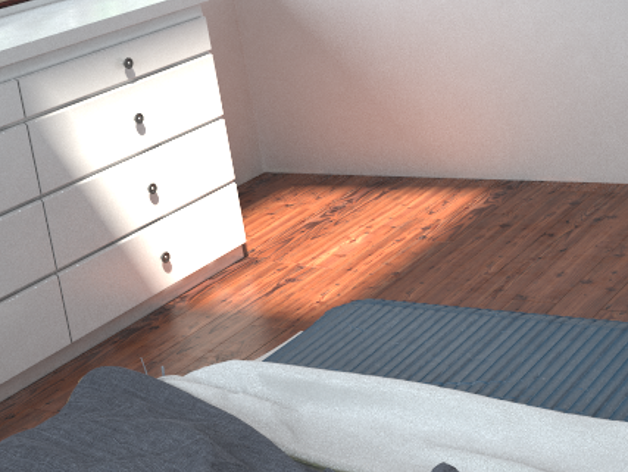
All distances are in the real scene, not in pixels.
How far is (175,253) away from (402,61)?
46.5 inches

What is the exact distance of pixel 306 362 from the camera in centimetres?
263

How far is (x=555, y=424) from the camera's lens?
2038mm

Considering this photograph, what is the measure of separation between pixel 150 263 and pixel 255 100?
1.37 meters

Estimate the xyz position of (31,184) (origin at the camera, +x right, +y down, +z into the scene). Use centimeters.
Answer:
(-74, -14, 349)

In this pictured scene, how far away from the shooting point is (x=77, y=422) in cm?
223

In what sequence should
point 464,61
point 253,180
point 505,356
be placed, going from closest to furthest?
1. point 505,356
2. point 464,61
3. point 253,180

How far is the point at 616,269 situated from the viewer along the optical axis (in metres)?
3.57

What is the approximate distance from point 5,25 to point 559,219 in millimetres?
1789

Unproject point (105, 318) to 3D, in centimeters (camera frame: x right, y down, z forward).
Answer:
(-57, 22, 374)

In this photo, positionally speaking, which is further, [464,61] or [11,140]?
[464,61]

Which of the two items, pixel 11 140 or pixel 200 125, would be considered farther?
pixel 200 125

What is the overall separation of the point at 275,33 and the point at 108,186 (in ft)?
4.62

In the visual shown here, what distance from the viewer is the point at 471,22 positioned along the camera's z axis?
14.3ft

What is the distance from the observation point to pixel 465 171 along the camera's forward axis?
4.61 m

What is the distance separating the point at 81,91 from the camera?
3.60 m

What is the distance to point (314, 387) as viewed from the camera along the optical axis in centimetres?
230

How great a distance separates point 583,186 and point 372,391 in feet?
7.40

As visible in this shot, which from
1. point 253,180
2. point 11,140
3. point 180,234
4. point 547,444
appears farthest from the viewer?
point 253,180

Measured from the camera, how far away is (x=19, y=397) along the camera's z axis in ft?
11.6

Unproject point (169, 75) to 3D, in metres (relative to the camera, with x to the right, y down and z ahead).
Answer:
(-0.43, -0.48, 3.86)

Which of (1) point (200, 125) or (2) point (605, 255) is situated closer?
(2) point (605, 255)

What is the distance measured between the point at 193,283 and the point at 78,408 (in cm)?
171
